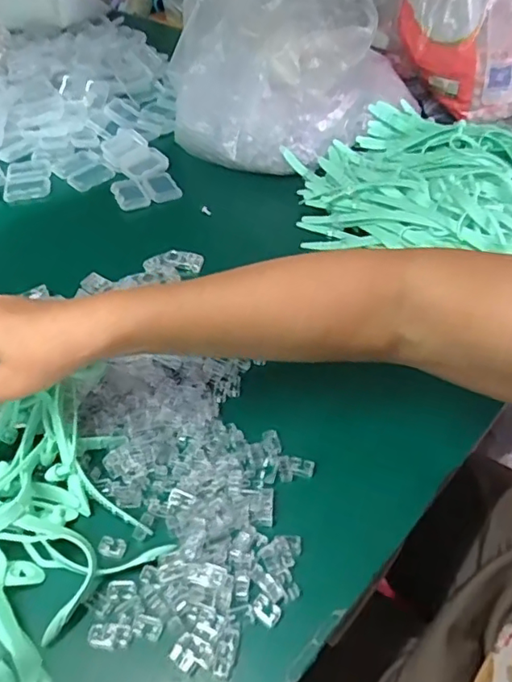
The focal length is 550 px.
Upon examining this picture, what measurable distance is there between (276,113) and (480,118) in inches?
11.64

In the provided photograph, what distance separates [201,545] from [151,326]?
0.145 metres

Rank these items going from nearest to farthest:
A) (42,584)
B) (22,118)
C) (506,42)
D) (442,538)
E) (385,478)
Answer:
(42,584)
(385,478)
(442,538)
(506,42)
(22,118)

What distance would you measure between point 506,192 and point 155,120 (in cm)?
49.1

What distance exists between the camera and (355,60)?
0.610m

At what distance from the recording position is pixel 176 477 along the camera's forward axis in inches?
15.68

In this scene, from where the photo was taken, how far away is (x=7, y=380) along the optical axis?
334 millimetres

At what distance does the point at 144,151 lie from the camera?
702 mm

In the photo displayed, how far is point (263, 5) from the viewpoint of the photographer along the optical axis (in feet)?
2.127

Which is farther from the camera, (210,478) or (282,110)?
(282,110)

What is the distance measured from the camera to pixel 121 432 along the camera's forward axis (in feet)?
1.383

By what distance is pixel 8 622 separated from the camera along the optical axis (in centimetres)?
33.4

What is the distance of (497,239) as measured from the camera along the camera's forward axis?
531 millimetres

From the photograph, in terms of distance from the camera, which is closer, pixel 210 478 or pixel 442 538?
pixel 210 478

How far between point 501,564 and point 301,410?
0.216m

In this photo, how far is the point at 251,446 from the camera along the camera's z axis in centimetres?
41.3

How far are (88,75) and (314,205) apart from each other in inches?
18.57

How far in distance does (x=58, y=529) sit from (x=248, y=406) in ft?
0.528

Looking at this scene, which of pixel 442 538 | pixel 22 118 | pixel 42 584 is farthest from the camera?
pixel 22 118

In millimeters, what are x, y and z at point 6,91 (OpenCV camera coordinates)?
(-385, -385, 804)

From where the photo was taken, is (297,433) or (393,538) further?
(297,433)

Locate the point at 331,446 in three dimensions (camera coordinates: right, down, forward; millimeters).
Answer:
(55, 76, 413)

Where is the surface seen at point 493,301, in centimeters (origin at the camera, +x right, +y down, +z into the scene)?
(12.4, -2.1, 29.1)
